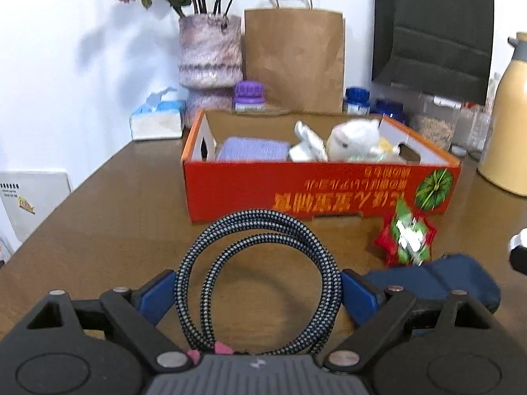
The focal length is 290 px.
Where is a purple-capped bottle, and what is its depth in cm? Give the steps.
Position in the image: (249, 98)
Edge pixels: (234, 96), (263, 95)
Apparent size = sqrt((263 - 234)^2 + (96 - 95)^2) = 29 px
Real size: about 5.6 cm
Distance from the camera = focal length * real size / apparent size = 290 * 5.6 / 29 = 56.0 cm
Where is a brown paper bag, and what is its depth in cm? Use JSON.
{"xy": [295, 48], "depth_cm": 52.5}
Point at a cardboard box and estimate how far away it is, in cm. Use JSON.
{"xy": [303, 190], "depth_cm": 29.1}
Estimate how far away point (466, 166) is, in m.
0.509
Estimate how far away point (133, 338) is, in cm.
6.5
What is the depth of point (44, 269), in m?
0.224
